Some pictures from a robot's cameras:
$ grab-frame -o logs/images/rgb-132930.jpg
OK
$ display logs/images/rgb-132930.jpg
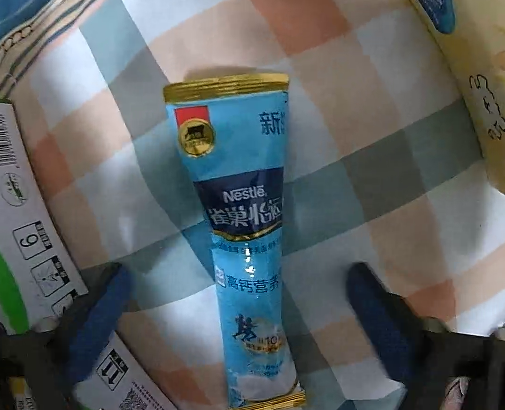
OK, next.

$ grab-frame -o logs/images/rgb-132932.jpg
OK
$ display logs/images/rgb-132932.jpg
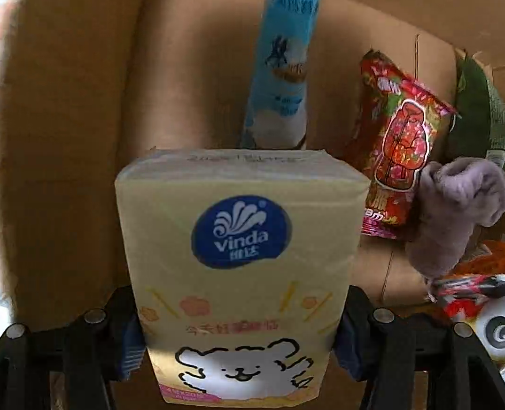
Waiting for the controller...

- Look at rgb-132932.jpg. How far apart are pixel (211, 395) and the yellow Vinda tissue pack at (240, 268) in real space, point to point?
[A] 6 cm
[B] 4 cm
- A
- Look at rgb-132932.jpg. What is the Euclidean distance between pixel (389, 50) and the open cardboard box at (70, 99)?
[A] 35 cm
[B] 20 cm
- B
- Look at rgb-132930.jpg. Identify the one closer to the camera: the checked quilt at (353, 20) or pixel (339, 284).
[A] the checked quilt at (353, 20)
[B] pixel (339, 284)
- A
